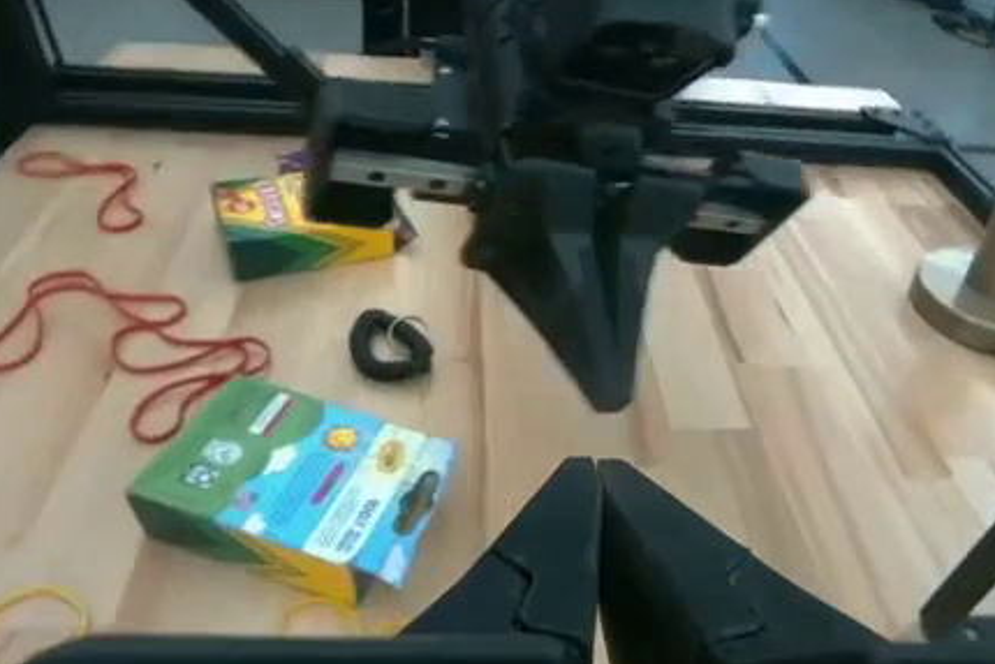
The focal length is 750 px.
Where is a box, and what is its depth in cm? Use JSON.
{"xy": [295, 489], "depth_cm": 29.3}
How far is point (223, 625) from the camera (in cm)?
27.7
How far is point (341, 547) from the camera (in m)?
0.28
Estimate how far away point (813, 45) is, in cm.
339.0
